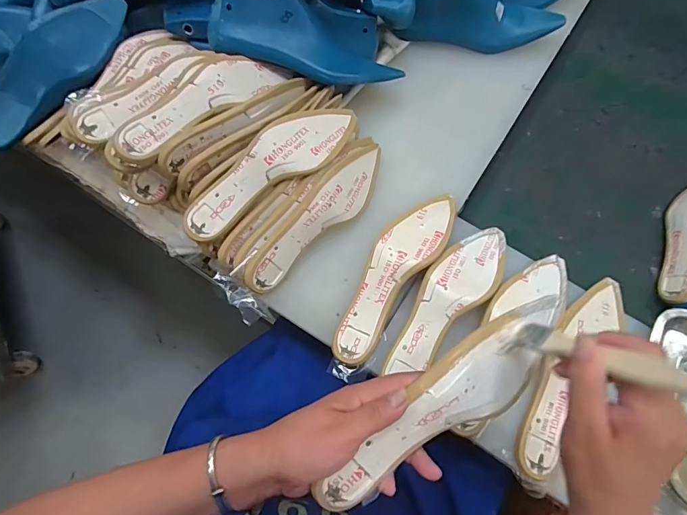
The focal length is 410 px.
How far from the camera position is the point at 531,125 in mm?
681

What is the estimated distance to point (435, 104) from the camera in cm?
67.4

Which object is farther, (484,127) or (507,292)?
(484,127)

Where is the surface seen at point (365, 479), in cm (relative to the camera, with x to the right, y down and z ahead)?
(1.8, 17.8, 33.3)

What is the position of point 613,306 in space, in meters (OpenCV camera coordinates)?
(0.350, 0.063, 0.528)

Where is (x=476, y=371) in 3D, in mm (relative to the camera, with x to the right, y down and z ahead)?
(108, 92, 331)

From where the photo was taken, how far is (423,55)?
0.697 meters

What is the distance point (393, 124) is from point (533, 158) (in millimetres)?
238

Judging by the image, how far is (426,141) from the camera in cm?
64.0

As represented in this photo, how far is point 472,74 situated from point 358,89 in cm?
20.3

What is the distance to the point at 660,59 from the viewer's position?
0.768 m

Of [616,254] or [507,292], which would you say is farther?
[616,254]

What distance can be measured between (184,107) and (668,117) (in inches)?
31.55

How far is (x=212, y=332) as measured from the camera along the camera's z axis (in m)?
1.378

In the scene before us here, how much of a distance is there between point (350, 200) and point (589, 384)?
360mm

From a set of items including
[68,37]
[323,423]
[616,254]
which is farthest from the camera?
[616,254]

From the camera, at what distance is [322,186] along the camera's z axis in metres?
0.517

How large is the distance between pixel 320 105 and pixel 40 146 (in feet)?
1.317

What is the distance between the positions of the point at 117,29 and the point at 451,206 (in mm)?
539

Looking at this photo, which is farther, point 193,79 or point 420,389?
point 193,79

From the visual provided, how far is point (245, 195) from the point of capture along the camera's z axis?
507 millimetres

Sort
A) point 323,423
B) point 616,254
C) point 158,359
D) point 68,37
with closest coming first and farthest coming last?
point 323,423, point 68,37, point 616,254, point 158,359

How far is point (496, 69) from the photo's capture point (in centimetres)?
68.8
